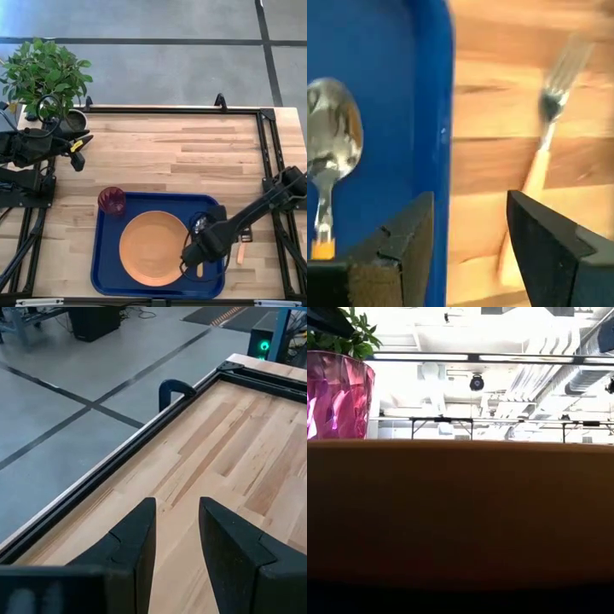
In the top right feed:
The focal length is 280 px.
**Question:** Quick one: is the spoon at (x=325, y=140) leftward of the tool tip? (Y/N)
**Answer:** Y

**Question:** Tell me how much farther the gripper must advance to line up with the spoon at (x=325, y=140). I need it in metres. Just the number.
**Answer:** 0.059

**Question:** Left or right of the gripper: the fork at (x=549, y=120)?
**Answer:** right

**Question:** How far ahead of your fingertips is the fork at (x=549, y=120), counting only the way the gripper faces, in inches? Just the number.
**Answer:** 5.2

